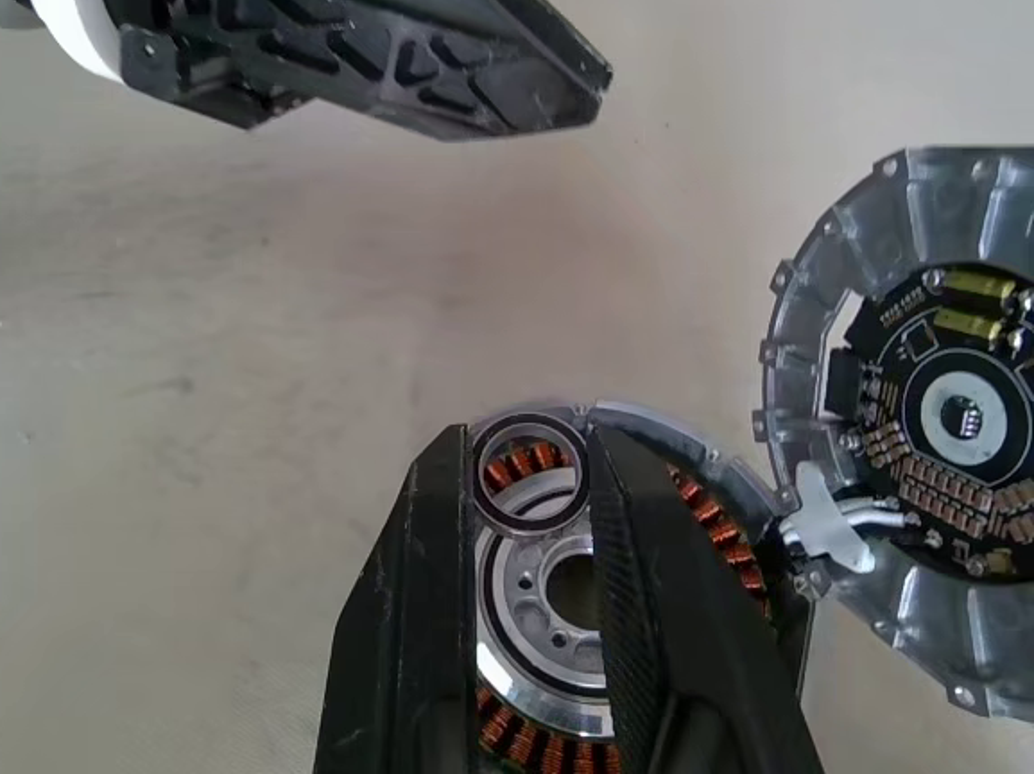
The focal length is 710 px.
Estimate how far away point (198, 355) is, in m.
0.23
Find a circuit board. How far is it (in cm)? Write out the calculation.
Position in the image: (932, 375)
Edge pixels: (929, 269), (929, 556)
Apparent size = 556 − 269 = 287 px
Real size ≈ 5.1 cm
Depth = focal length × real size / apparent size = 710 × 5.1 / 287 = 12.6 cm
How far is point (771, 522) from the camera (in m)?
0.15
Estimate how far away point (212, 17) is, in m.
0.14
